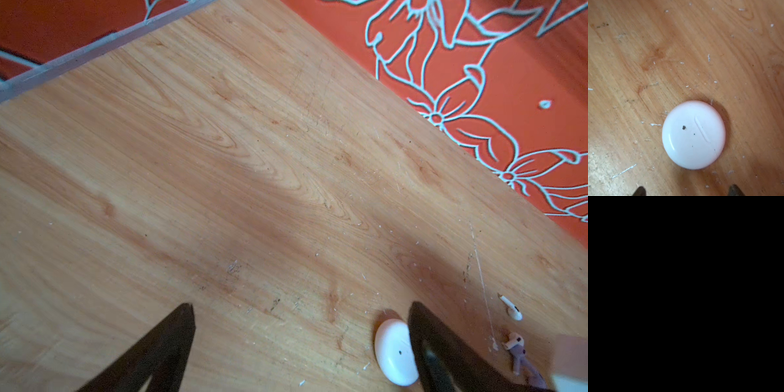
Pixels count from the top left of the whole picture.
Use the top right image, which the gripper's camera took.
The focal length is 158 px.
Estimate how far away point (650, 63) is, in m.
0.148
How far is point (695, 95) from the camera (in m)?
0.144
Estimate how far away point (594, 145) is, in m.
0.136
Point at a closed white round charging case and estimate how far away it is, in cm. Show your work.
Location: (693, 135)
Edge pixels: (671, 110), (716, 159)
Size in the image = √((716 - 671)² + (159 - 110)²) = 67 px
Actual size ≈ 4.9 cm
Depth = focal length × actual size / size in the image = 158 × 4.9 / 67 = 11.6 cm
